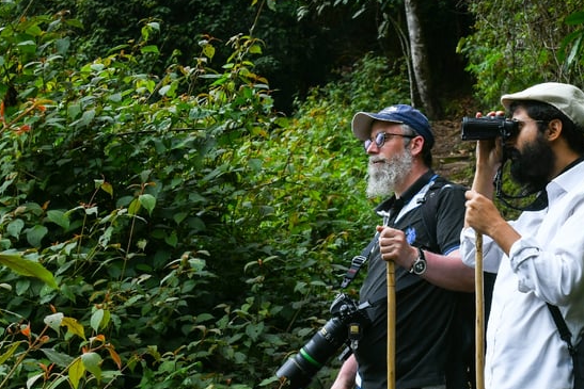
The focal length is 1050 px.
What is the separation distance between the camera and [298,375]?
4.62 metres

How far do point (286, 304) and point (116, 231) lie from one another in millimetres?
1668

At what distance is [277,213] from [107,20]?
38.6ft

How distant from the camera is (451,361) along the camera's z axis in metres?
4.23

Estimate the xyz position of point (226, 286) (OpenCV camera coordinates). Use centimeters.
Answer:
(-48, 68, 782)

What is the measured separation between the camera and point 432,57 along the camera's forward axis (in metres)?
19.9

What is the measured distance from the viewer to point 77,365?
3.00m

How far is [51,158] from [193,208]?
1.02 metres

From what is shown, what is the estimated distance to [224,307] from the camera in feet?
23.9

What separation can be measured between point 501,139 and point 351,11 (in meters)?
18.2

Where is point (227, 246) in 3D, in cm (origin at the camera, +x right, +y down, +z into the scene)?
(-47, 39, 786)

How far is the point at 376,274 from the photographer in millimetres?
4441

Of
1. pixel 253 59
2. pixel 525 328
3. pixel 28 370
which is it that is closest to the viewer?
pixel 525 328

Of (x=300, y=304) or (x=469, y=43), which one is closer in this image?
(x=300, y=304)

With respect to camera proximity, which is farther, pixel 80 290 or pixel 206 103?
pixel 206 103

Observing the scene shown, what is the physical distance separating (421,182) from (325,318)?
368 centimetres

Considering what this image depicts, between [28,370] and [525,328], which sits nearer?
[525,328]

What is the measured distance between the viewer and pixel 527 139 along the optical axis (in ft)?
12.3

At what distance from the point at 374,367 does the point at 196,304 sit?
11.7 ft

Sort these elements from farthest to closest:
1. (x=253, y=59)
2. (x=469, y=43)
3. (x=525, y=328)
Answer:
(x=253, y=59) > (x=469, y=43) > (x=525, y=328)

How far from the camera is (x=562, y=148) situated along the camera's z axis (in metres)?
3.70

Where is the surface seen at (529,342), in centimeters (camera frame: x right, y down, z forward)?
(82, 51, 357)

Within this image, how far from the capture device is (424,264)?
4081mm
